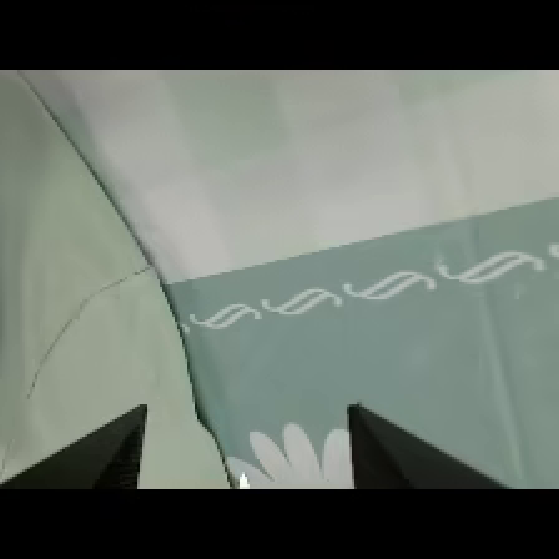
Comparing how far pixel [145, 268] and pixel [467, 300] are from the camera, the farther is pixel [145, 268].
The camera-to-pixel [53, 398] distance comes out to 32.7 cm.
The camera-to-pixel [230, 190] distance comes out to 24.2 cm.
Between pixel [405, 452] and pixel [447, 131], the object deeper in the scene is pixel [447, 131].
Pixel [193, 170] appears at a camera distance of 24.5 cm.
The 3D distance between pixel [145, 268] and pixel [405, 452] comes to 15.9 cm.
